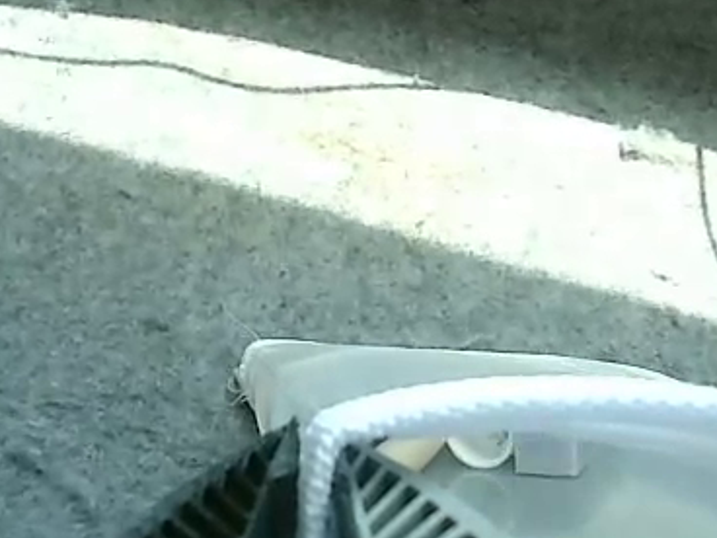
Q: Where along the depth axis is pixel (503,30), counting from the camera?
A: ~0.396 m
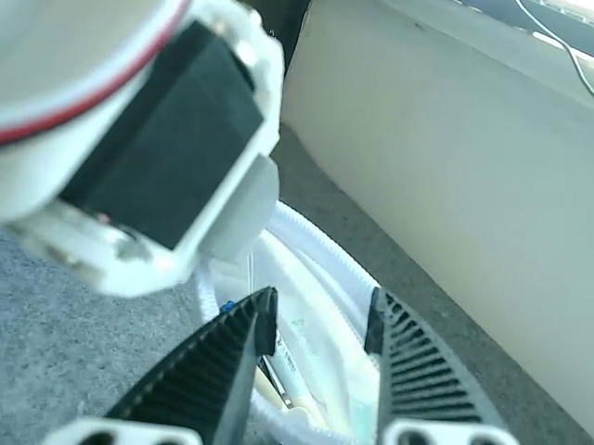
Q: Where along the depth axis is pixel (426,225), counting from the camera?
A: ~0.529 m
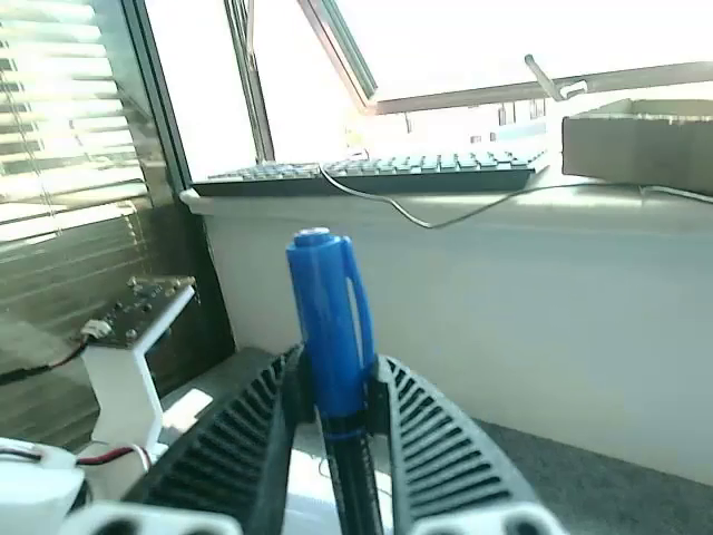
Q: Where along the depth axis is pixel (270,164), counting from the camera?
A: ~0.727 m
